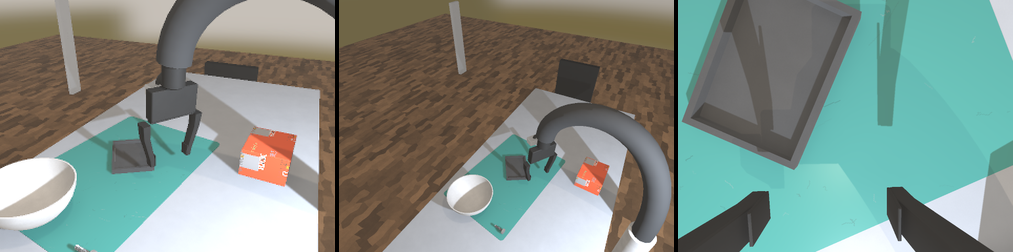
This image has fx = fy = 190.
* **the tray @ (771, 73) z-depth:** 15.6 centimetres.
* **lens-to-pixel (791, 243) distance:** 16.9 centimetres.
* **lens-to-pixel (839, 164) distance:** 16.4 centimetres.
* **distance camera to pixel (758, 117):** 15.8 centimetres.
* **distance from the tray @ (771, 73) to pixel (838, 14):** 7.1 centimetres.
